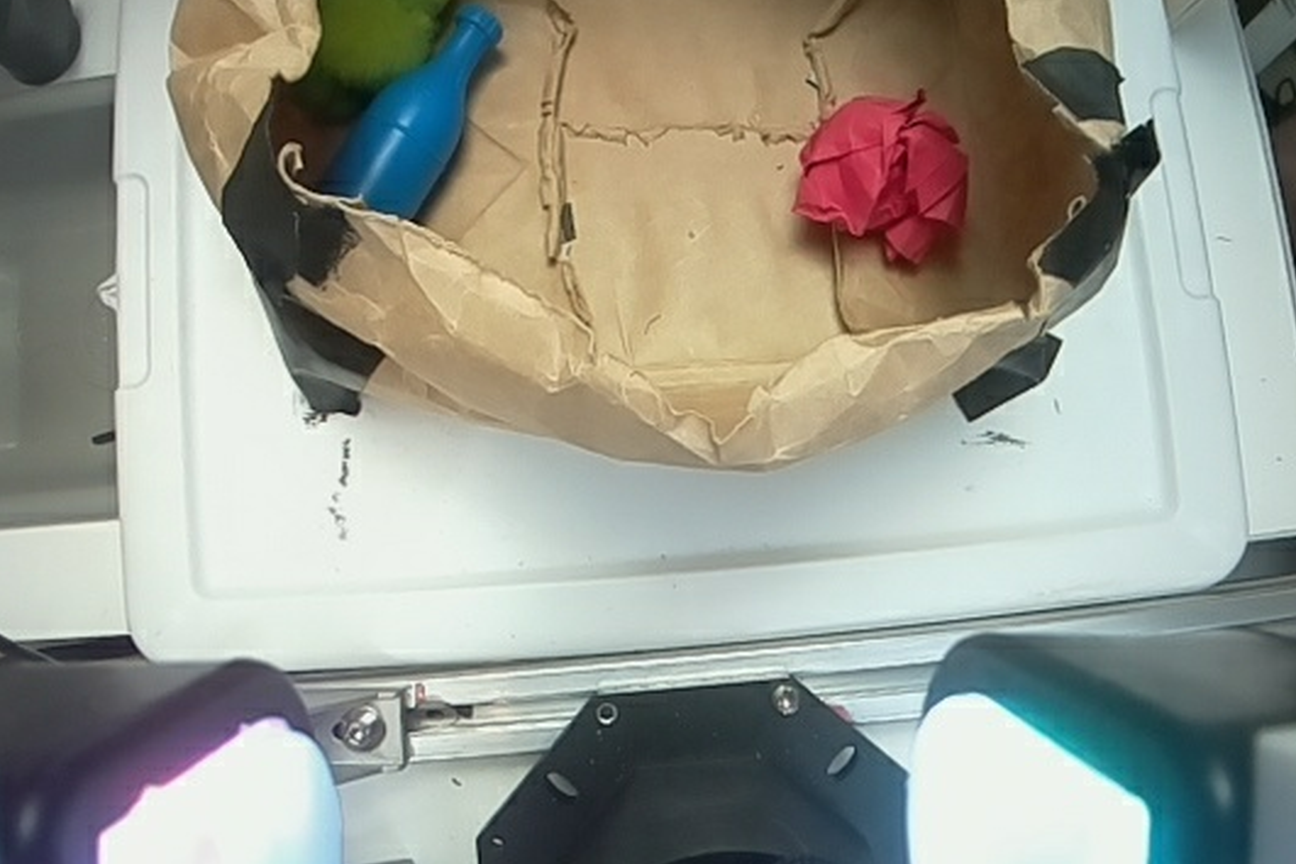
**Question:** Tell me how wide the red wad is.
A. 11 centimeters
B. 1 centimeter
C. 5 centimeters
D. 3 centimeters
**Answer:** C.

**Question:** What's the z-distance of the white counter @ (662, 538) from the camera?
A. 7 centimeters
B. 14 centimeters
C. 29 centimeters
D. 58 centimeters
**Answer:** C.

